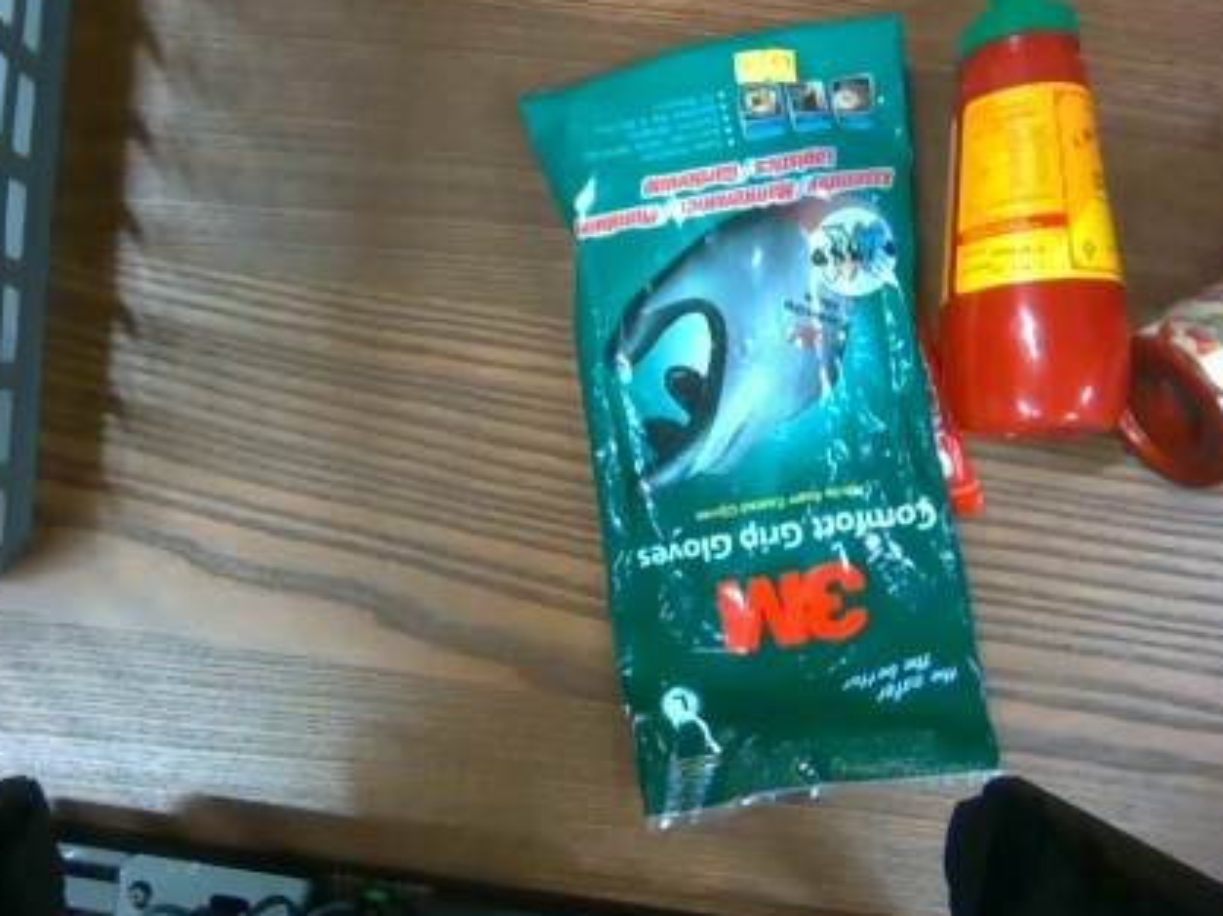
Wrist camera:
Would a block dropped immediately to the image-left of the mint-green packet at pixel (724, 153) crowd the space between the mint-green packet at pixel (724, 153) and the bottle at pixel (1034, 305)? no
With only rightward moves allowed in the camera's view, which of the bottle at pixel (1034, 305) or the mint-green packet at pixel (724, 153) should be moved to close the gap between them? the mint-green packet
